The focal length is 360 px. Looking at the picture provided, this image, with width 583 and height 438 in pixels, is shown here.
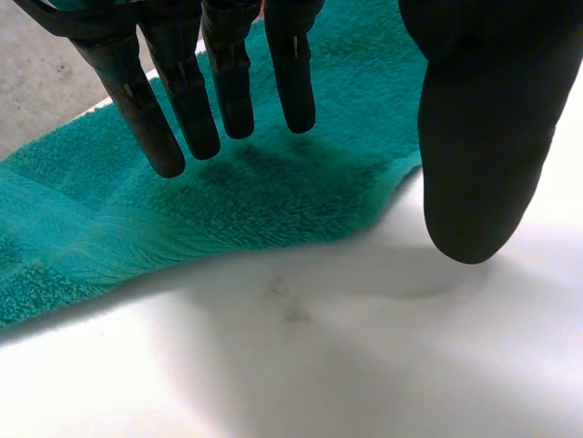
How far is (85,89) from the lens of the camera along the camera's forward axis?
0.67 m

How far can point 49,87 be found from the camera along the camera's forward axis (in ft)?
2.04

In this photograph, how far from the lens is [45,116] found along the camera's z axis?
2.044 ft

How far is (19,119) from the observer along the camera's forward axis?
597mm

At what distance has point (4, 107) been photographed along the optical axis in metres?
0.58

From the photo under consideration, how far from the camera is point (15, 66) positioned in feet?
1.91
